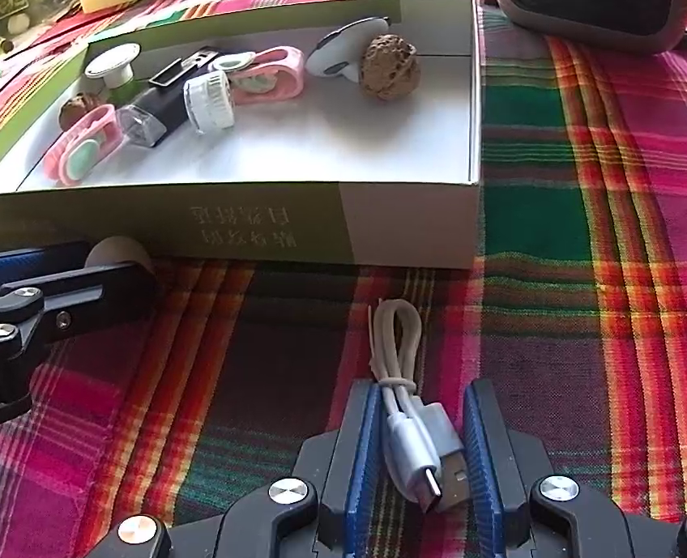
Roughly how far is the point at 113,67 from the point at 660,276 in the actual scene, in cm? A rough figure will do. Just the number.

27

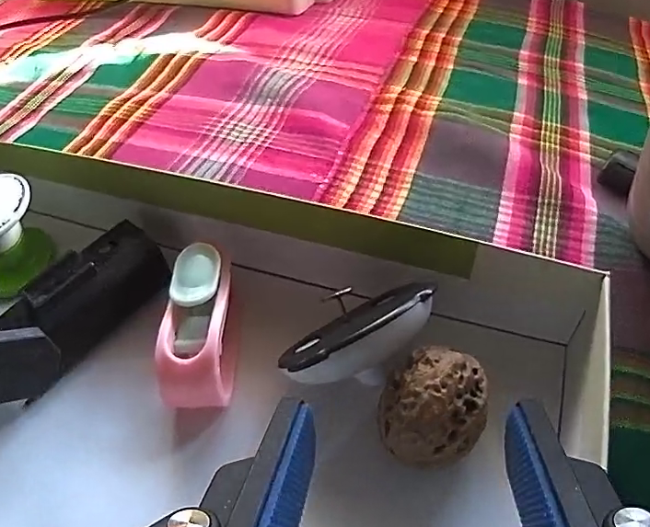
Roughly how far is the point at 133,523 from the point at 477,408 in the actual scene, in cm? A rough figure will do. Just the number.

10

